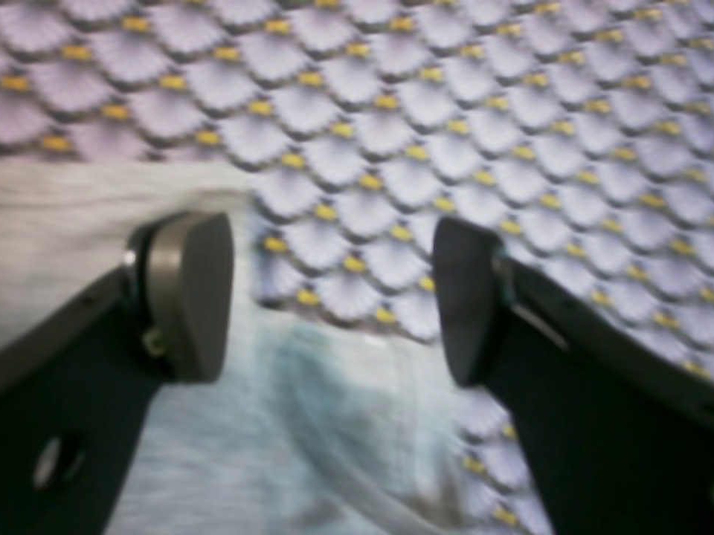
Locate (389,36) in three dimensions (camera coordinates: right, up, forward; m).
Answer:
(0.015, 0.109, 0.194)

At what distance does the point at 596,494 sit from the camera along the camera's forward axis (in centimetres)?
6.6

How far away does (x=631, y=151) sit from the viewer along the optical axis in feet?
0.748

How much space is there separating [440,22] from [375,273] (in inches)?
5.00

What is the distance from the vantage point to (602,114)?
0.740 feet

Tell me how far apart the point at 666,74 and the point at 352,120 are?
0.182 metres

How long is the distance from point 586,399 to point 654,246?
0.207 metres

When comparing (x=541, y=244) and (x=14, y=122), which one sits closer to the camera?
(x=14, y=122)

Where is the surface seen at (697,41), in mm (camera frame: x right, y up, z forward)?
(189, 126, 237)

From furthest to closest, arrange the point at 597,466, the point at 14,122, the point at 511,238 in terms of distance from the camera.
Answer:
the point at 511,238 → the point at 14,122 → the point at 597,466

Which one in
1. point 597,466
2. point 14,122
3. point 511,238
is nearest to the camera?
point 597,466

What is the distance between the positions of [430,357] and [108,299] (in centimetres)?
14.4

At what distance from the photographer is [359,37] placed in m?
0.190

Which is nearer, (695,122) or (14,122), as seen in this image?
(14,122)

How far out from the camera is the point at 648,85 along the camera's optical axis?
9.11 inches

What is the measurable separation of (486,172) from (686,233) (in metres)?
0.121

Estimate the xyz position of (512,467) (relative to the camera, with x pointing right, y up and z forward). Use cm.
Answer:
(7.8, -10.1, 21.0)

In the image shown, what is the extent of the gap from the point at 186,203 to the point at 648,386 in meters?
0.165

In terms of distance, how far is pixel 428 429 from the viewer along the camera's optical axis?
6.73 inches

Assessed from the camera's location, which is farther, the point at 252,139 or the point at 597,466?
the point at 252,139

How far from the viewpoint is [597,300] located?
0.734ft

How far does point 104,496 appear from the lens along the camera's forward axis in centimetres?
7.2

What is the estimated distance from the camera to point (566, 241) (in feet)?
0.720
